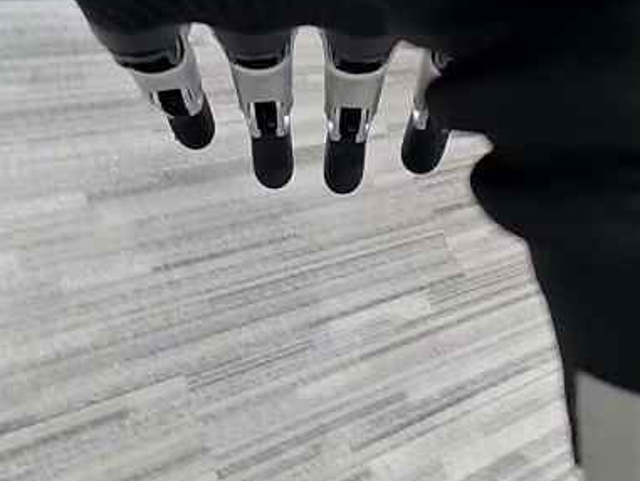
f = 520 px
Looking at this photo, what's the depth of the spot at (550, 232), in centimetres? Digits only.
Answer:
6.0
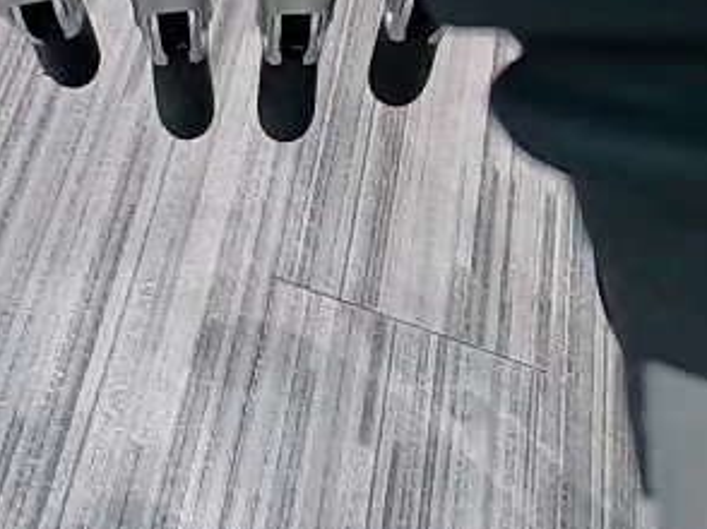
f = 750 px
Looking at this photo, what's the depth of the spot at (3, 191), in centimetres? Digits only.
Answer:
55.1
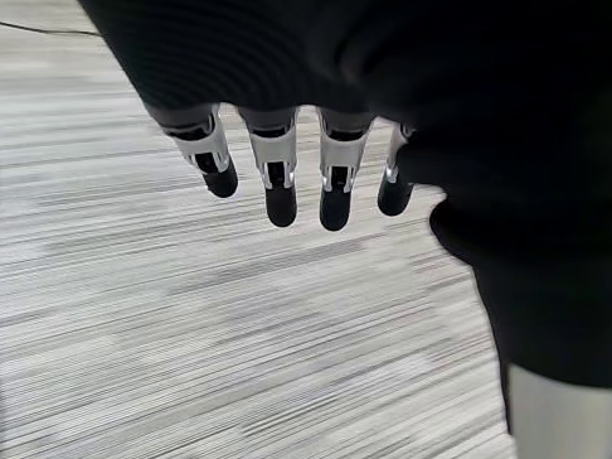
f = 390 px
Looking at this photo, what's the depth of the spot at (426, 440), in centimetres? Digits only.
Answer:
54.7
